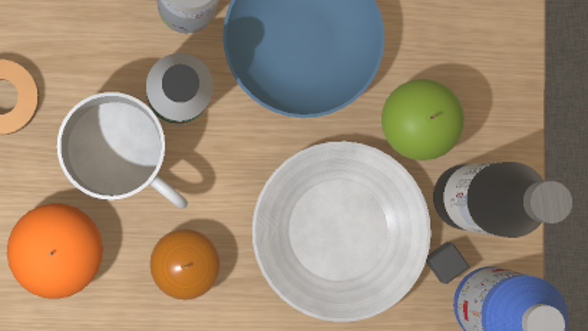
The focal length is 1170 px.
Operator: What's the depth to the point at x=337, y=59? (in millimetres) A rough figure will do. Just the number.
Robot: 1060
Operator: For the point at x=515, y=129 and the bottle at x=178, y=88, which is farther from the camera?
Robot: point at x=515, y=129
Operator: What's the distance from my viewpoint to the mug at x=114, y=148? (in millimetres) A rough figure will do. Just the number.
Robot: 1035
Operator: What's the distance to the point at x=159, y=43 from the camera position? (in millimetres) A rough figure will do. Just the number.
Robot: 1045
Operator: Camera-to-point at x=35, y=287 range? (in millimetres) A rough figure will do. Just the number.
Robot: 969
